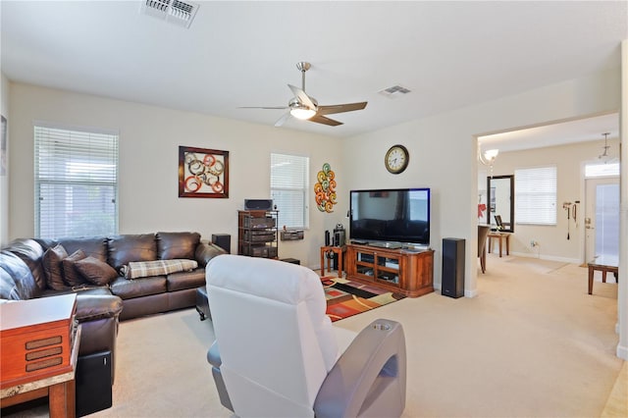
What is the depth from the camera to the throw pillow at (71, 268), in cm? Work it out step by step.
Edges: (76, 250), (75, 287)
Actual size across the view ≈ 37.1 cm
Apparent size = √((76 − 75)² + (287 − 250)²) = 37 px
Focal length ≈ 300 px
Distance = focal length × actual size / apparent size = 300 × 37.1 / 37 = 300.8 cm
